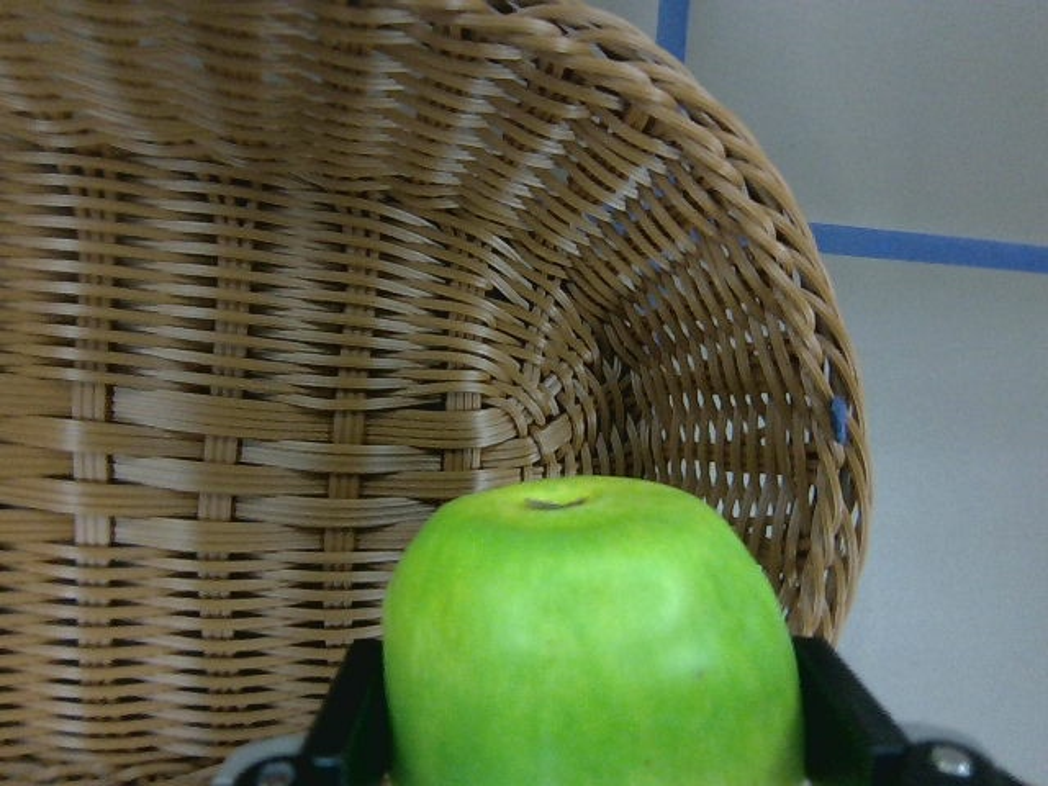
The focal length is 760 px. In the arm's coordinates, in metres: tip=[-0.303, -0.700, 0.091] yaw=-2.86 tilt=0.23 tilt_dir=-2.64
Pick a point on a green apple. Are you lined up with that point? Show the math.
Green apple: pixel (588, 641)
Where the gripper would land: (583, 667)
Offset right in the picture ≈ -0.008 m
Offset up in the picture ≈ 0.018 m
Picture right, in the arm's axes = (cos(yaw), sin(yaw)) = (cos(-2.86), sin(-2.86)) = (-0.961, -0.278)
Picture up, in the arm's axes = (-sin(yaw), cos(yaw)) = (0.278, -0.961)
Move = offset right * picture right + offset up * picture up = -0.008 * (-0.961, -0.278) + 0.018 * (0.278, -0.961) = (0.013, -0.015) m
Goal = tip + move = (-0.303, -0.700) + (0.013, -0.015) = (-0.290, -0.715) m
Distance to move = sqrt(0.013^2 + (-0.015)^2) = 0.01985 m
Lined up (within 0.02 m)? 0.01985 < 0.02, so yes
